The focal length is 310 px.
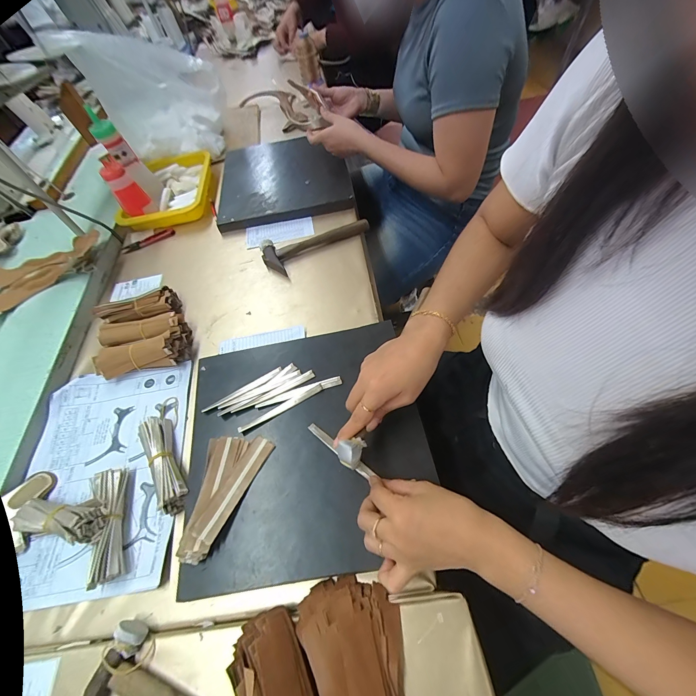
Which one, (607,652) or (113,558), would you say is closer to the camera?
(607,652)

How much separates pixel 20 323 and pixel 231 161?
1.827ft

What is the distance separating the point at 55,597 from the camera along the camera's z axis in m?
0.355

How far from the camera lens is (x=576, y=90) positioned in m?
0.201

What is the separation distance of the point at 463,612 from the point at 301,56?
3.883 ft

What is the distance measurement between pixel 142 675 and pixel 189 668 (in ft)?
0.138

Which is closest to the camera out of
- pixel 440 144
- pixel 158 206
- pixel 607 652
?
pixel 607 652

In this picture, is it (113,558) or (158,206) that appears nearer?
(113,558)

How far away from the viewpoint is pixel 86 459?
436mm

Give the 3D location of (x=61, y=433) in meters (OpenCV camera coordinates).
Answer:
(-0.425, 0.127, 0.456)

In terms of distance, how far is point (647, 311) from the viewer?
0.172 metres

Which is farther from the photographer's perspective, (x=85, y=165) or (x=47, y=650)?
(x=85, y=165)

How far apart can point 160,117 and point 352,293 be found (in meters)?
0.768

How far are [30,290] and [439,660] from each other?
2.783 ft

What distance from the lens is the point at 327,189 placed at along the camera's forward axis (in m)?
0.671

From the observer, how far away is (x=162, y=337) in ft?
1.549

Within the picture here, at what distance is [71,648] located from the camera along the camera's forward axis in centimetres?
33.1

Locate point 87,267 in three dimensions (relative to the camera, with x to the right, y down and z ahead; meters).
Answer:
(-0.507, -0.157, 0.597)

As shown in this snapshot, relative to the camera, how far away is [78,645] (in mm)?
334

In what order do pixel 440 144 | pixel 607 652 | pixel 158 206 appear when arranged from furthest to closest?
pixel 158 206 → pixel 440 144 → pixel 607 652

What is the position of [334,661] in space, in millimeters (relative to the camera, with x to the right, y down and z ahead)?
(-13, 279, 276)

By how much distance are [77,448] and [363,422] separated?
428mm

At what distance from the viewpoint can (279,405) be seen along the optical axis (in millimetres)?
423
